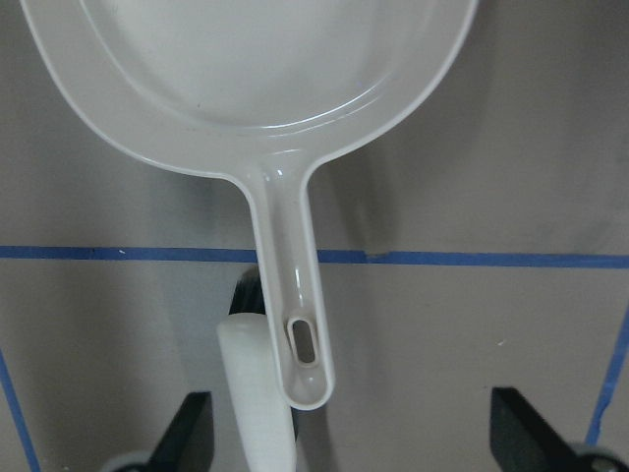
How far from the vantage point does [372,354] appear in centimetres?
34.4

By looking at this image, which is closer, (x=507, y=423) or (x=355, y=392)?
(x=507, y=423)

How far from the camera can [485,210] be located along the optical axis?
0.296 metres

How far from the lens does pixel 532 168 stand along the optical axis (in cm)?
28.3

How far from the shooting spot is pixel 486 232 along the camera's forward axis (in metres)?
0.301

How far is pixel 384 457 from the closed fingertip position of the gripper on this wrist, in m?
0.261

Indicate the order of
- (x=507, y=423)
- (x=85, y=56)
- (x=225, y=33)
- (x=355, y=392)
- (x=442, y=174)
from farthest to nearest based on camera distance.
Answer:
(x=355, y=392), (x=442, y=174), (x=225, y=33), (x=85, y=56), (x=507, y=423)

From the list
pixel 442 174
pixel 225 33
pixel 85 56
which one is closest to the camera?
pixel 85 56

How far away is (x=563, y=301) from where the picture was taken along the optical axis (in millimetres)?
317

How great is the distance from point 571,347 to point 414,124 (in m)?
0.203

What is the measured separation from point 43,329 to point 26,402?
0.082 meters

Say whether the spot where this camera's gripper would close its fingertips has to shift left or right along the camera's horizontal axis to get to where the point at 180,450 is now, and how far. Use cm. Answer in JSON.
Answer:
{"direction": "left", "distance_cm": 4.6}

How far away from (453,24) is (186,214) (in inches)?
7.81

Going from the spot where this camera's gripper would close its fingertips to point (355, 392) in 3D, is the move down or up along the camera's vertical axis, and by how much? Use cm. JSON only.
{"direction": "down", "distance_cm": 6.4}

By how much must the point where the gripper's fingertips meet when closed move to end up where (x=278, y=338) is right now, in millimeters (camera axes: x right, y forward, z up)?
(-32, 77, 5)

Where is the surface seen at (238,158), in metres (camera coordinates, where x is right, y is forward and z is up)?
(-0.040, 0.237, 0.041)

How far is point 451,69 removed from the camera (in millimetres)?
264

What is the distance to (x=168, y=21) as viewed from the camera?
25.7 cm

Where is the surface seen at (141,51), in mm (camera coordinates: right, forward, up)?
(-100, 260, 106)

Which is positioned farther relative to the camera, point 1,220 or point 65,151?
point 1,220

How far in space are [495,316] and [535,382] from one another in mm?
69

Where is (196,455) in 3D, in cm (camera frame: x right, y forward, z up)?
(-3.3, 12.6, -6.0)

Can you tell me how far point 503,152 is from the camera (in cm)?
28.1

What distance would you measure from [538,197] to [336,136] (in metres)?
0.143

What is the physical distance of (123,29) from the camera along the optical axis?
25.5 cm

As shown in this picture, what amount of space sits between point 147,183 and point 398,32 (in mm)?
182

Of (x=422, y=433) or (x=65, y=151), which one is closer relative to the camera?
(x=65, y=151)
